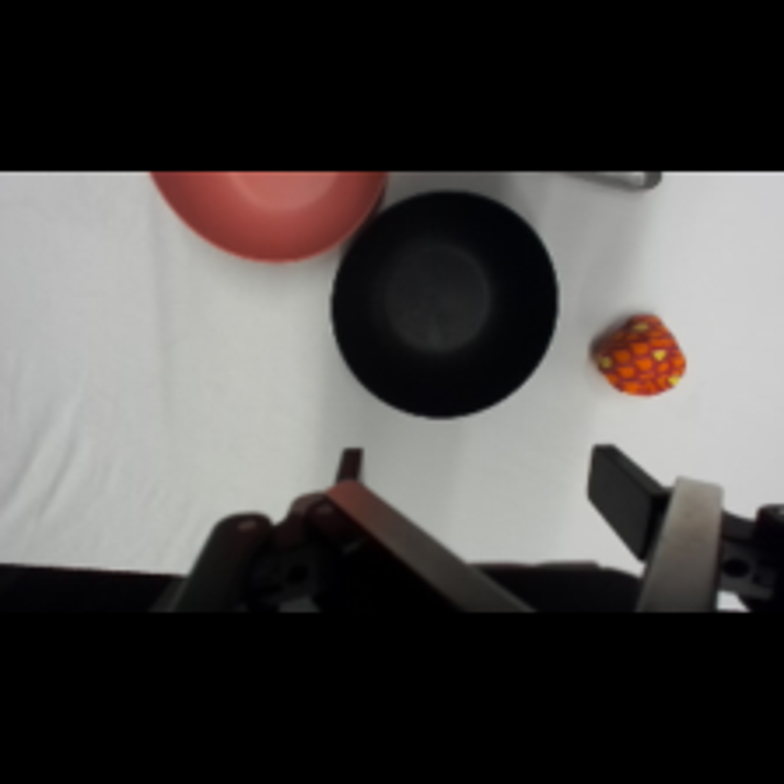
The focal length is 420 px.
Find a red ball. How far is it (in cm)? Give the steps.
Position in the image: (638, 355)
Edge pixels: (616, 327), (664, 391)
Apparent size = √((664 - 616)² + (391 - 327)²) = 80 px
Real size ≈ 6.7 cm
Distance = focal length × real size / apparent size = 420 × 6.7 / 80 = 35.2 cm
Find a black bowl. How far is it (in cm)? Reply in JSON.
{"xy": [446, 302], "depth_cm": 38.1}
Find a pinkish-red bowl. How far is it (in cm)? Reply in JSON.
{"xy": [267, 208], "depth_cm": 35.6}
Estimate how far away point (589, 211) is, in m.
0.358
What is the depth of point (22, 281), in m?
0.377
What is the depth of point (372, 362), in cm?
36.7
